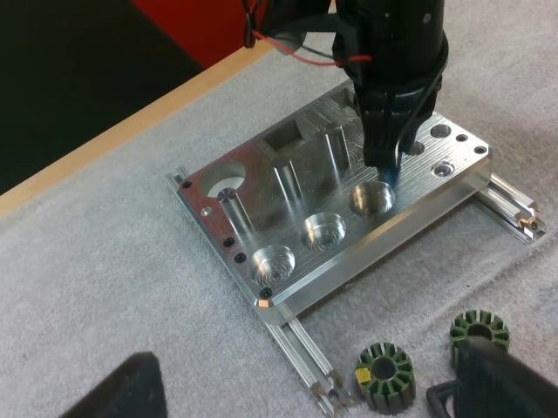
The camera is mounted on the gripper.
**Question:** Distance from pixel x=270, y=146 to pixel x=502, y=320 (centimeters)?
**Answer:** 26.7 centimeters.

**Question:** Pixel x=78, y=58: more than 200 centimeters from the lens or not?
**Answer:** No.

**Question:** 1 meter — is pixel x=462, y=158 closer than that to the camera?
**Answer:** Yes.

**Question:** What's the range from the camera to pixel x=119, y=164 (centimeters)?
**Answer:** 65.7 centimeters.

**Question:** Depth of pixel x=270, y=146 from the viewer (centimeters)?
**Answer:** 52.6 centimeters.

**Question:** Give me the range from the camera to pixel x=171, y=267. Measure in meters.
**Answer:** 0.530 meters.

